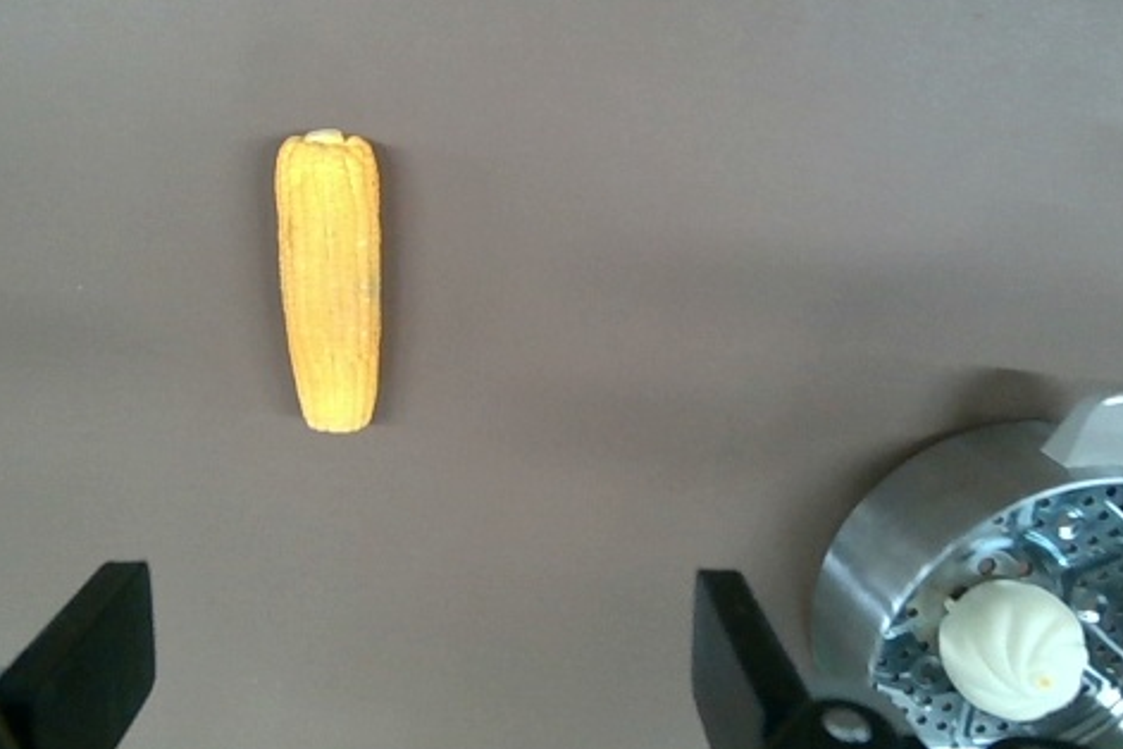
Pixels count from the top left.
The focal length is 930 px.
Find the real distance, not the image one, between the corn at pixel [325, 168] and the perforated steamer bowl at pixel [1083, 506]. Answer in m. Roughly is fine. 0.48 m.
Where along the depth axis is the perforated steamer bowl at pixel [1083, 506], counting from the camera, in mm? 542 mm.
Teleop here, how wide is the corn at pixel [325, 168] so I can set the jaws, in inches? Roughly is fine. 2 in.
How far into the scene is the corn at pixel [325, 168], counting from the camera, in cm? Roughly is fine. 44 cm.
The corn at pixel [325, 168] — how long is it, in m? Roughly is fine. 0.16 m.
